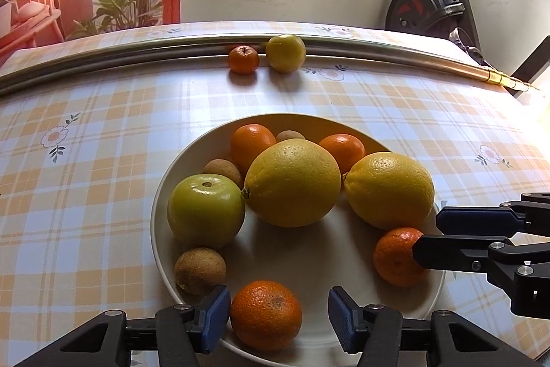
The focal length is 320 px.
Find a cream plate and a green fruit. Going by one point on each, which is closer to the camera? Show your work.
Cream plate: at (322, 255), depth ≈ 19.9 cm
Green fruit: at (205, 207), depth ≈ 16.3 cm
Depths: 16.3 < 19.9
Answer: green fruit
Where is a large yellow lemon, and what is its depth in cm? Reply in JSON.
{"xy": [387, 186], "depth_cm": 19.1}
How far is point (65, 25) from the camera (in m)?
0.609
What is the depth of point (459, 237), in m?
0.148
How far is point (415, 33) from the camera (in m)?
1.070
